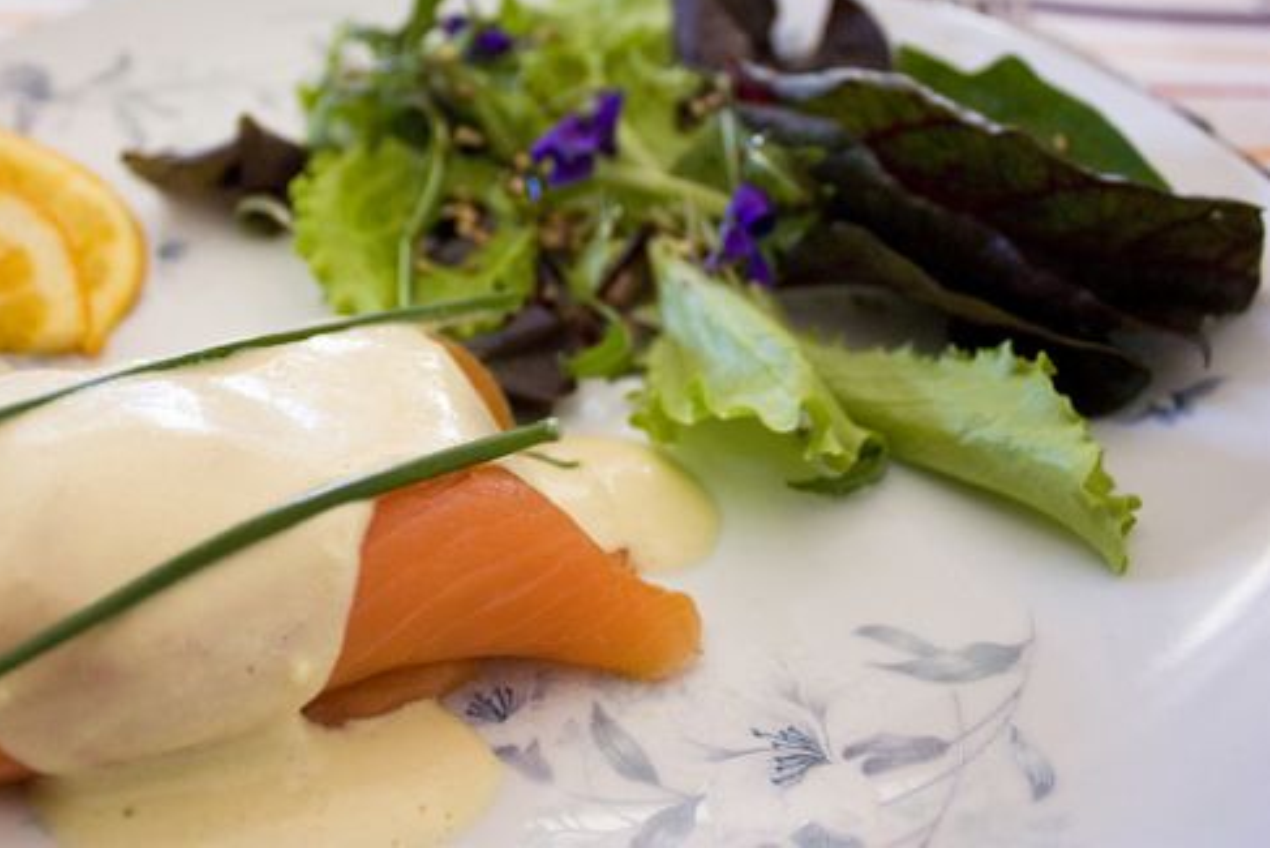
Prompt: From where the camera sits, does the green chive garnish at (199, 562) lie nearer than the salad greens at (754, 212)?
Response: yes

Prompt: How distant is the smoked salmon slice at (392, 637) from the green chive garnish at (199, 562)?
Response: 33 millimeters

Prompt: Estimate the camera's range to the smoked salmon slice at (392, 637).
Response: 304 millimeters

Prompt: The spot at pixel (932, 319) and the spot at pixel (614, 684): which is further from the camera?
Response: the spot at pixel (932, 319)

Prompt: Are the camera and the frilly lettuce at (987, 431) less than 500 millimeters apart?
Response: yes

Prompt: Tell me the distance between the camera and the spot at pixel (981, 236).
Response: 359 millimeters

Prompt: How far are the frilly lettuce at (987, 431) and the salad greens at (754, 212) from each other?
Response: 59 millimeters

